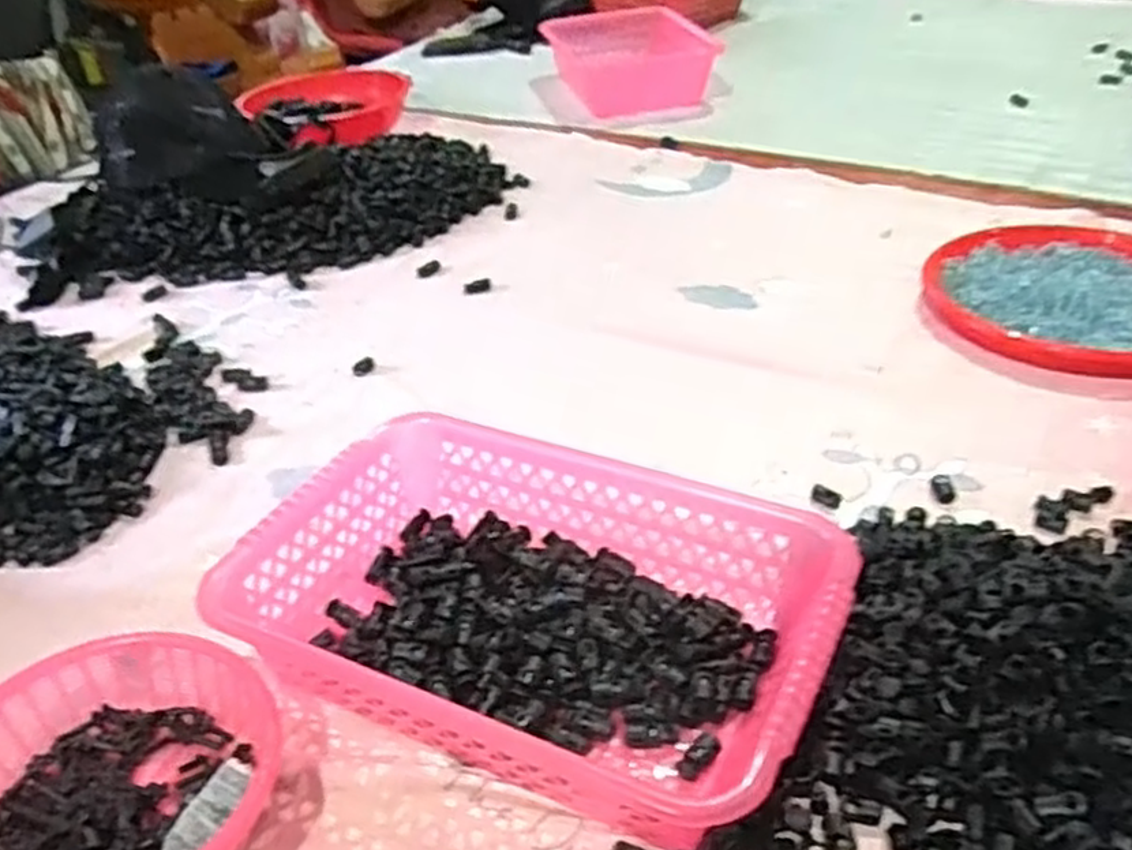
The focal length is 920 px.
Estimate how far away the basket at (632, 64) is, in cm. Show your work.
Opposite edges: (555, 69), (722, 48)
Real size ~ 26.2 cm
Size in pixels = sqrt((722 - 555)**2 + (69 - 48)**2) = 168 px
Distance from the camera = focal length * real size / size in pixels = 920 * 26.2 / 168 = 143.5 cm
